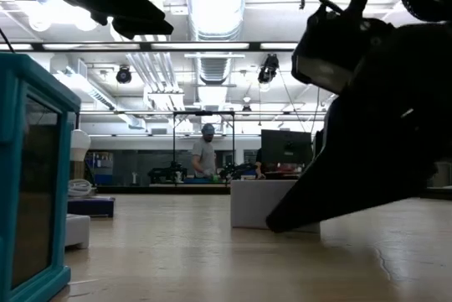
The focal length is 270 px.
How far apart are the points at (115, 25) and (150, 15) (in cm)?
11.9
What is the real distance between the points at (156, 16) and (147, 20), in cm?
1.3
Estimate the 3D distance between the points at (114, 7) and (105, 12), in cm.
1.1
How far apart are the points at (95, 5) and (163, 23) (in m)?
0.098
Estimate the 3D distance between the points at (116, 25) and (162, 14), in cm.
12.6
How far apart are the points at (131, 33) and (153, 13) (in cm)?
8.6
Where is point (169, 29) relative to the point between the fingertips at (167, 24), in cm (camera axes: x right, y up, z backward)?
-0.1, 0.5, -2.5
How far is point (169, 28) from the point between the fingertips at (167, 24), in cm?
2.5
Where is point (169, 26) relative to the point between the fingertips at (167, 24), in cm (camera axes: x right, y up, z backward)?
-0.1, 0.9, -2.4
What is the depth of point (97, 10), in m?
0.303
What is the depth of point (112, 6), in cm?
30.7
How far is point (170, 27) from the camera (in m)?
0.371
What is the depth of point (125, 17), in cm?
31.4
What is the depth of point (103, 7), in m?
0.305
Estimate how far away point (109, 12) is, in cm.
30.7
